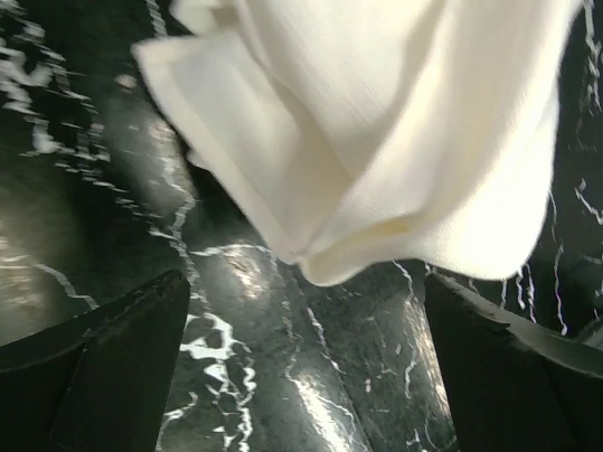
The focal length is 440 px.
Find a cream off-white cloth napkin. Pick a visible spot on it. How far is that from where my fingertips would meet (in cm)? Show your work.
Where the fingertips would meet: pixel (309, 281), depth: about 14.9 cm
Cream off-white cloth napkin: pixel (364, 94), depth: about 15.3 cm
Forward = object depth - fingertip depth = 15.3 - 14.9 = 0.4 cm
Right of the fingertips: about 1.9 cm
Down from the fingertips: about -6.5 cm
Straight-line distance = sqrt(forward^2 + right^2 + down^2) = sqrt(0.4^2 + 1.9^2 + (-6.5)^2) = 6.8 cm
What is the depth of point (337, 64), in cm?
14.8
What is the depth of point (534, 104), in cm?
14.3
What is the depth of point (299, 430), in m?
0.239
